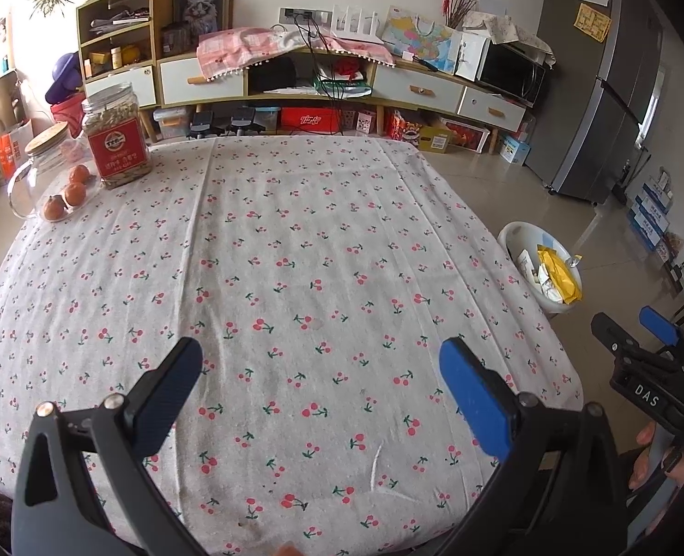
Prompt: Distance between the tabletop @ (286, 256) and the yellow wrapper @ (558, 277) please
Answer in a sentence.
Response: The direct distance between the tabletop @ (286, 256) and the yellow wrapper @ (558, 277) works out to 408 millimetres.

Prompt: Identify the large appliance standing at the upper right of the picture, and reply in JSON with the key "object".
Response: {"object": "refrigerator"}

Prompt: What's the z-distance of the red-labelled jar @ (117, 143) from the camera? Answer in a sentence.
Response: The camera sees the red-labelled jar @ (117, 143) at a depth of 275 millimetres.

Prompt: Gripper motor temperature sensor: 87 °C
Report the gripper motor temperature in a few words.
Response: 87 °C

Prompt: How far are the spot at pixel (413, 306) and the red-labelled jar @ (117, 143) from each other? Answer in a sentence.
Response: The real-world distance between the spot at pixel (413, 306) and the red-labelled jar @ (117, 143) is approximately 443 millimetres.

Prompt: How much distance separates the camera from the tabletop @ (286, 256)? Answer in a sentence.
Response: From the lens, the tabletop @ (286, 256) is about 292 millimetres away.

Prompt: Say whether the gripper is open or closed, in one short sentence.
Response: The gripper is open.

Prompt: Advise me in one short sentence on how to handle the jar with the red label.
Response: Grip it firmly around its body and keep it upright so that it doesn't slip or tip over.

